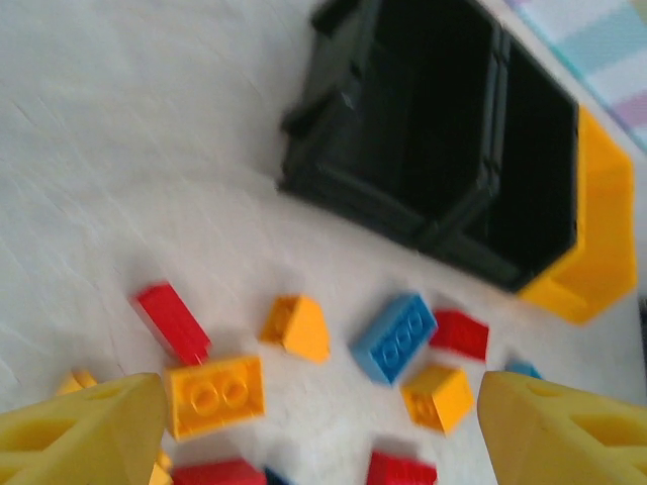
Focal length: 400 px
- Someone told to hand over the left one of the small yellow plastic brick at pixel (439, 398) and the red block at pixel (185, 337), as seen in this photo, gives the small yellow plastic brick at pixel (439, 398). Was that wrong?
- Yes
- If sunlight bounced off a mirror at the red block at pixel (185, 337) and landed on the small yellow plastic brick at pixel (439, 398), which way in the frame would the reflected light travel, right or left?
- Right
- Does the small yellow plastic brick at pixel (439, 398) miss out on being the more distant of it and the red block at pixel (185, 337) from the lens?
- No
